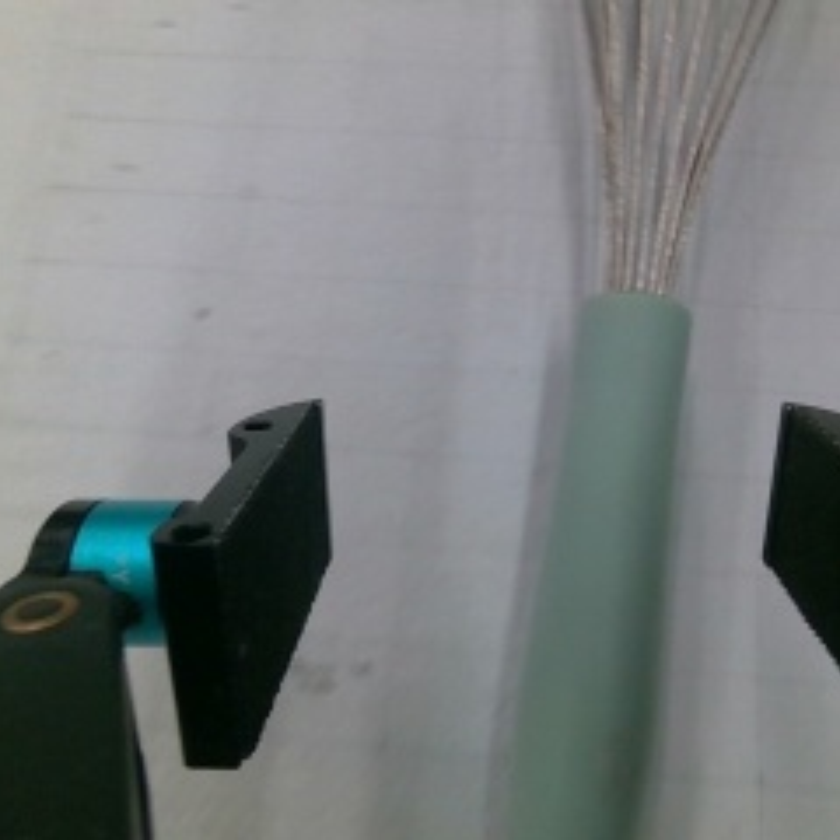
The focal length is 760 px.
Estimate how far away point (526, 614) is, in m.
0.154
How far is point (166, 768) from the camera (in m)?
0.147
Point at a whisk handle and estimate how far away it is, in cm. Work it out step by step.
Position in the image: (582, 740)
Edges: (542, 561), (664, 576)
Apparent span = √((664 - 542)² + (576 - 561)²) = 123 px
Real span ≈ 2.2 cm
Distance from the camera = focal length × real span / apparent span = 760 × 2.2 / 123 = 13.6 cm
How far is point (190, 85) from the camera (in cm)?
18.9
